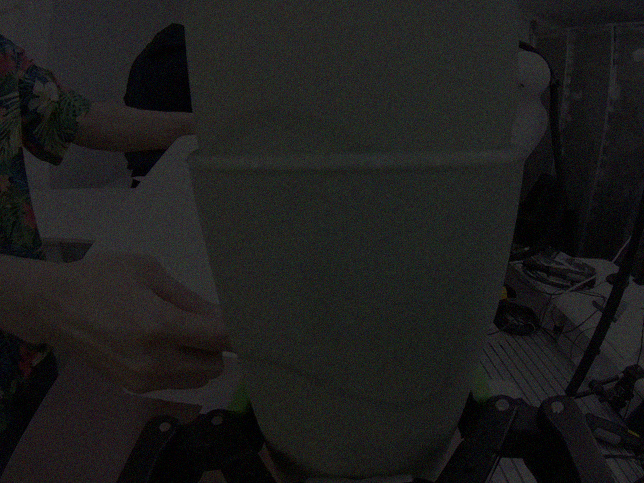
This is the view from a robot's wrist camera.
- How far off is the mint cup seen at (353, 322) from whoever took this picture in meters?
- 0.07 m
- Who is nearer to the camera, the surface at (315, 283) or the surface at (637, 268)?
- the surface at (315, 283)
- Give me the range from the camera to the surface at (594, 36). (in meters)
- 2.21 m
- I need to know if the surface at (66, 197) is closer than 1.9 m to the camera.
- yes
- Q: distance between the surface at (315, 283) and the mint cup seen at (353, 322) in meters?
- 0.01 m
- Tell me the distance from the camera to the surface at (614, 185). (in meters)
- 2.36 m
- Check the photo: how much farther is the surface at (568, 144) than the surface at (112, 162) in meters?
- 0.70 m
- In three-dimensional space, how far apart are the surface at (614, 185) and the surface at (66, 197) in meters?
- 3.75 m
